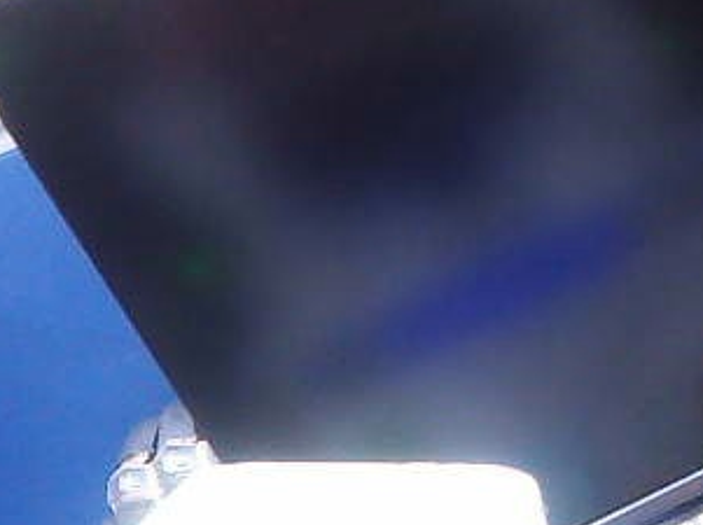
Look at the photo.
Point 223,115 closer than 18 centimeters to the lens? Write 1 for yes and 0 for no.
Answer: 0
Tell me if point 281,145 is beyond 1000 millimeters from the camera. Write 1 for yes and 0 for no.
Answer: 0
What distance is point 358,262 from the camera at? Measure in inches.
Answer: 17.4 inches
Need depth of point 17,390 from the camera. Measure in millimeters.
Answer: 654 millimeters
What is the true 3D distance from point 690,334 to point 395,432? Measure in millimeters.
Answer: 149 millimeters
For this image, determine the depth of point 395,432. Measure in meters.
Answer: 0.485 meters
